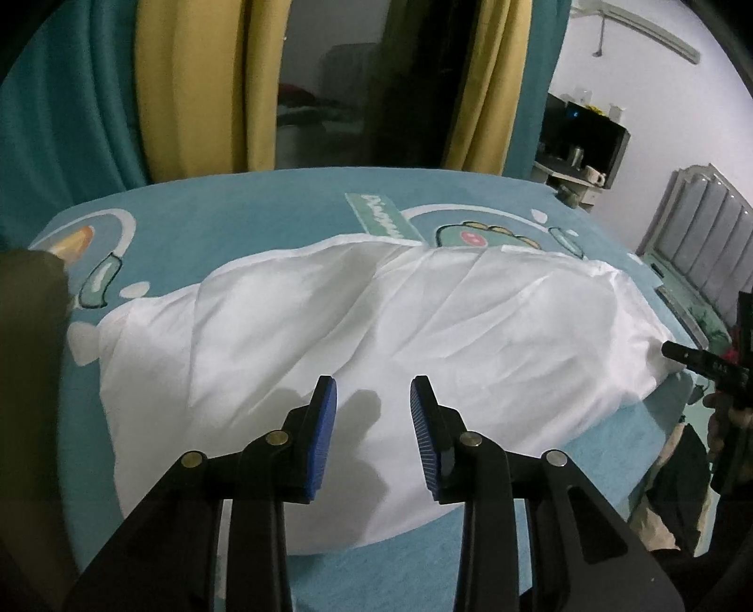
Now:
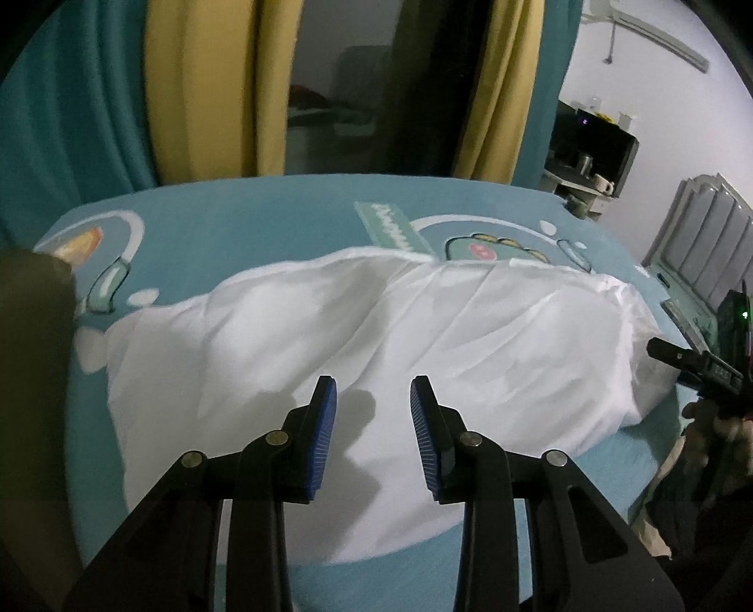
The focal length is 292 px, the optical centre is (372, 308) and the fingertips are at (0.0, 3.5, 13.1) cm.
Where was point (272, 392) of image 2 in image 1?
[262, 378]
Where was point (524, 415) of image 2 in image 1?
[519, 395]
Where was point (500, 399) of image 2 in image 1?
[494, 380]
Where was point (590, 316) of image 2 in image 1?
[584, 298]
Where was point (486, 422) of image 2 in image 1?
[480, 403]
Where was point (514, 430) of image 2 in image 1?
[509, 410]
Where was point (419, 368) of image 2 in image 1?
[411, 351]
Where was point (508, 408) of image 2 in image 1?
[502, 388]
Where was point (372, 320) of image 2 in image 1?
[362, 304]
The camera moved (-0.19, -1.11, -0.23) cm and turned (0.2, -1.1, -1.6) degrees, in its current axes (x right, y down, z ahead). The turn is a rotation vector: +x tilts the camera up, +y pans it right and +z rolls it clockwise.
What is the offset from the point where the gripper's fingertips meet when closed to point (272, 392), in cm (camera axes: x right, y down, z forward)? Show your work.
Match in image 1: (262, 378)
Lens distortion: too large to triangulate
Estimated depth ≈ 16.7 cm
Right of the camera ≈ -6.2 cm
Down from the camera ≈ 5.2 cm
From the fingertips = (right, down, depth) − fingertips = (-6.2, 5.2, 16.7) − (0.0, 3.5, 13.1) = (-6.2, 1.7, 3.6) cm
Between the fingers? no
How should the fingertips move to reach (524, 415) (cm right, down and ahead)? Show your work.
Match in image 1: (519, 395)
Lens distortion: too large to triangulate
Estimated depth ≈ 14.9 cm
Right of the camera ≈ 9.0 cm
Down from the camera ≈ 6.4 cm
From the fingertips = (right, down, depth) − fingertips = (9.0, 6.4, 14.9) − (0.0, 3.5, 13.1) = (9.0, 2.9, 1.8) cm
Between the fingers? no
